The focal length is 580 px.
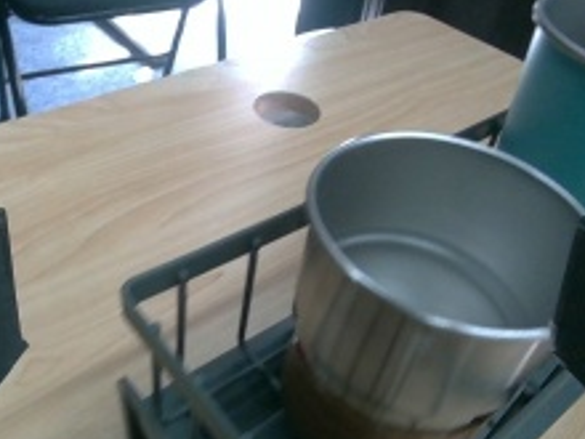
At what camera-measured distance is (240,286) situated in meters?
0.297

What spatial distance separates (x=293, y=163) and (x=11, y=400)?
0.738ft

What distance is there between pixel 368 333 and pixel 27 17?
98.1 cm

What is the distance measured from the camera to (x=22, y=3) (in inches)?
35.83

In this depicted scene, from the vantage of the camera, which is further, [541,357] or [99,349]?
[99,349]

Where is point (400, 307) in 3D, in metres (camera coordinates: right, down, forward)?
(0.023, 0.019, 0.130)

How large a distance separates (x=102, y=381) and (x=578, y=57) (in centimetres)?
21.5

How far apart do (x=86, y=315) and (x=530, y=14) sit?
4.374 feet

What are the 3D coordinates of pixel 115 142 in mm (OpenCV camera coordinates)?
(-119, -51, 374)

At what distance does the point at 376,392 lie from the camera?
154mm

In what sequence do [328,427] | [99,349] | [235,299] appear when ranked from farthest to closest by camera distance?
[235,299]
[99,349]
[328,427]

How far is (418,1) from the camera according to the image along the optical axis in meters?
1.554

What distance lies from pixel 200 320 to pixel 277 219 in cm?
10.9

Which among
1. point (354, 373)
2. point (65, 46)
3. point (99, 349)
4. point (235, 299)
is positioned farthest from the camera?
point (65, 46)

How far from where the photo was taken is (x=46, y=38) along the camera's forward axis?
1677mm

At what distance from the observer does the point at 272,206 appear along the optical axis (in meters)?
0.350

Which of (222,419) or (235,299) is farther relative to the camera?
(235,299)

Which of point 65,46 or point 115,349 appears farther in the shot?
point 65,46

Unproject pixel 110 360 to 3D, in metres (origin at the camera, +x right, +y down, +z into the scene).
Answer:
(-0.083, 0.064, 0.253)

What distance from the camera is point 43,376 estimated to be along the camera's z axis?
0.794 feet

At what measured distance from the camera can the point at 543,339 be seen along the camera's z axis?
132 millimetres

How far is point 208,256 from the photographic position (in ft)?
0.572

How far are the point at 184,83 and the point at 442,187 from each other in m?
0.299
